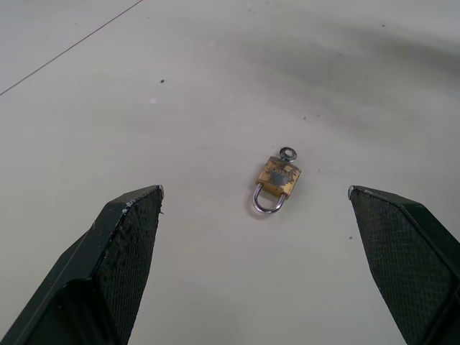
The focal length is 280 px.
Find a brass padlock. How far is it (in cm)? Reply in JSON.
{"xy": [278, 177], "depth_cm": 18.6}
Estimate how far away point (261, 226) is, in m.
0.17
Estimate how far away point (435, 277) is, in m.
0.06
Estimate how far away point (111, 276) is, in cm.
6.2
